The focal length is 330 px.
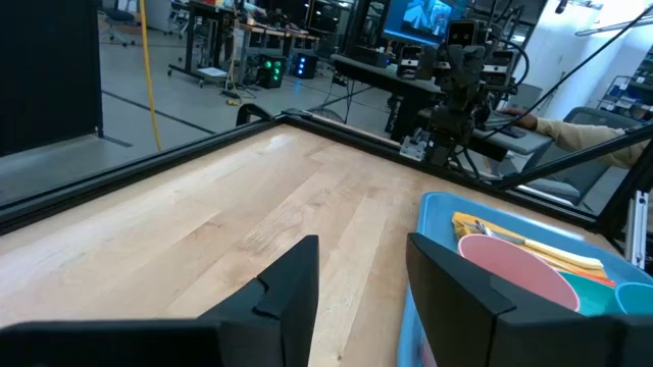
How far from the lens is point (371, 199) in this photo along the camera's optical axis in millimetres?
540

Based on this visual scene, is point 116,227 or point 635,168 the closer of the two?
point 116,227

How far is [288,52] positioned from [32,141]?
117.69 inches

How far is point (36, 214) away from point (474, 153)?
3.490 feet

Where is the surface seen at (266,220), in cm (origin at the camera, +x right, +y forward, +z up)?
(-7.7, 40.8, -4.2)

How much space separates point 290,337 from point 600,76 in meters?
5.07

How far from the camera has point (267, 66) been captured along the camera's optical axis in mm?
3945

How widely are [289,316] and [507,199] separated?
0.75 m

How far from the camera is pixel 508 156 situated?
1.11 meters

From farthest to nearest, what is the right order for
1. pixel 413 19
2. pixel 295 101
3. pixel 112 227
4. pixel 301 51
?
pixel 301 51 → pixel 295 101 → pixel 413 19 → pixel 112 227

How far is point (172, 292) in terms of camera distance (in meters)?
0.28

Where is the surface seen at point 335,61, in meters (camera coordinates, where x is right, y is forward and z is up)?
(0.024, 1.344, 0.511)

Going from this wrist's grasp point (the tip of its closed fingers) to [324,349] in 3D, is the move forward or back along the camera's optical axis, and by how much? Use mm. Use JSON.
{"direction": "forward", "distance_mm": 158}

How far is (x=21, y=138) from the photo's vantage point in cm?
185.5

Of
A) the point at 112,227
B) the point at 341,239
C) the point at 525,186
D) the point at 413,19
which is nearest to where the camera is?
the point at 112,227

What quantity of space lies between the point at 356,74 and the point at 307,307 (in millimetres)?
1345

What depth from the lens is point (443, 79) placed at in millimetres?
570

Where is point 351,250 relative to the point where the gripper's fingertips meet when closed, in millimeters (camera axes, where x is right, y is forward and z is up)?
(17, 289, -57)

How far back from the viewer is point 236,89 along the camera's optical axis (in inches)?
150.04

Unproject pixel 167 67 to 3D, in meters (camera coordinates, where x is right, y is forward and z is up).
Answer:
(-2.062, 4.187, 1.524)

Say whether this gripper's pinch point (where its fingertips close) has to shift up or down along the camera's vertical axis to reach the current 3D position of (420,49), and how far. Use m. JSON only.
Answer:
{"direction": "up", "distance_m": 0.262}

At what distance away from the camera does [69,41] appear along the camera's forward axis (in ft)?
6.56

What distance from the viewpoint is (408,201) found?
0.57 meters

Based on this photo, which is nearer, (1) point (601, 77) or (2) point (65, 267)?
(2) point (65, 267)

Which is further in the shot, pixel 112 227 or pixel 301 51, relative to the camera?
pixel 301 51

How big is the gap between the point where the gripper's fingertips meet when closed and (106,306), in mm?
241

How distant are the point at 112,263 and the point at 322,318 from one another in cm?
19.1
